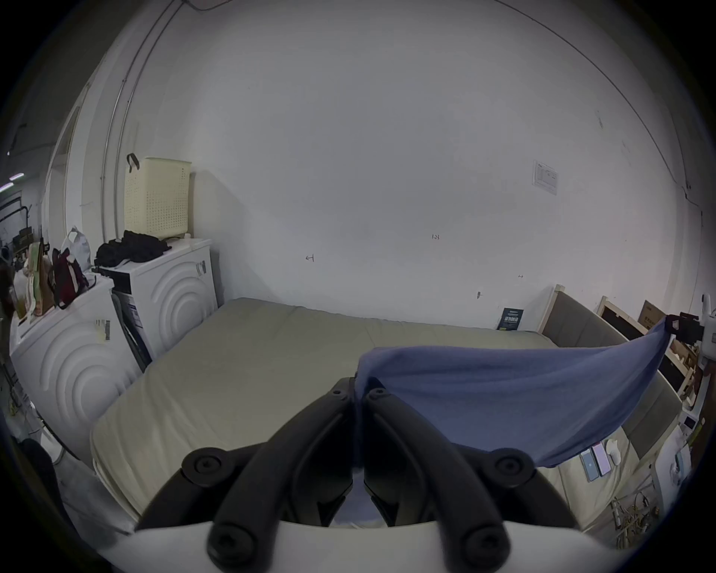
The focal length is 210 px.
The surface at (194,272) vs the surface at (516,317): is the first one farther from the camera? (yes/no)
Answer: no
How far apart are the surface at (322,188) and the surface at (250,159) in real space, point to point? Tell me briefly.
Answer: I'd say 47.6 cm.
Need depth of the surface at (322,188) from the camera. Tell me briefly.
Answer: The surface at (322,188) sits about 99.1 cm away.
What depth does the camera see the surface at (378,217) at? Tell me briefly.
Answer: Looks like 102.3 cm.
Is distance camera to the surface at (420,186) smaller than 70 cm? (yes/no)
Answer: no
What's the camera's distance to the surface at (483,260)? Tell me briefly.
Answer: The camera is 104.8 cm from the surface at (483,260).
How far away does the surface at (250,159) sit from the point where this was shot? Tell me briefly.
Answer: Close to 94.5 cm.
